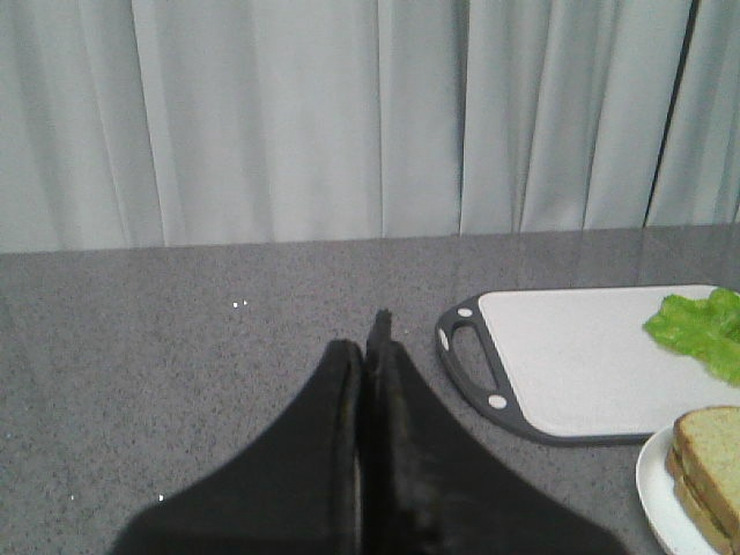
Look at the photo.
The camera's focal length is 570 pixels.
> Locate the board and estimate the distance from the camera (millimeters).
x=578, y=360, 549 millimetres
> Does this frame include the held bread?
Nope
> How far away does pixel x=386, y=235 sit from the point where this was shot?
About 839 millimetres
